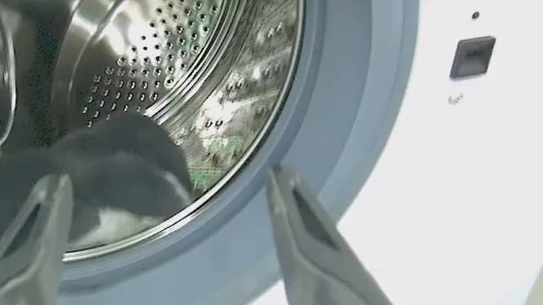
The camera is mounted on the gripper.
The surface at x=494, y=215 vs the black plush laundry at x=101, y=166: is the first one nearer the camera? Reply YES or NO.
YES.

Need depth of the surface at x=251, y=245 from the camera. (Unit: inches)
12.3in.

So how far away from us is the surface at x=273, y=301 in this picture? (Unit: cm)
32.5cm.

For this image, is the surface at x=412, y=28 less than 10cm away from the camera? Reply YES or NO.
NO.

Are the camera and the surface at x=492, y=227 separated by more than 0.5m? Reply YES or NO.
NO.

